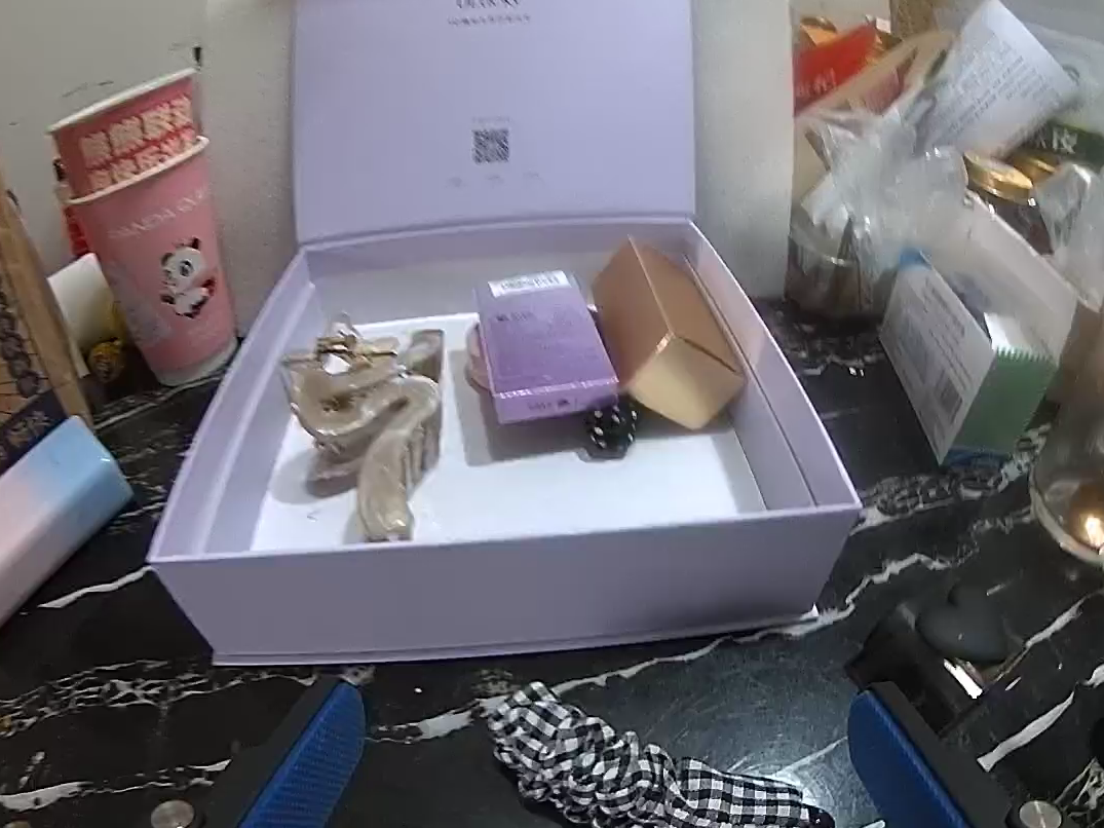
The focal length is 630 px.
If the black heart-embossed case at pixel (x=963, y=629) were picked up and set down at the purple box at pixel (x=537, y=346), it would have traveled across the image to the left.
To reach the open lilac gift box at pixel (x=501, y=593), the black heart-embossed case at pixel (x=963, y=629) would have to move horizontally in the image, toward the left.
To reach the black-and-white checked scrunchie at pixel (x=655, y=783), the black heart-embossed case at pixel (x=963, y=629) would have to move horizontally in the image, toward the left.
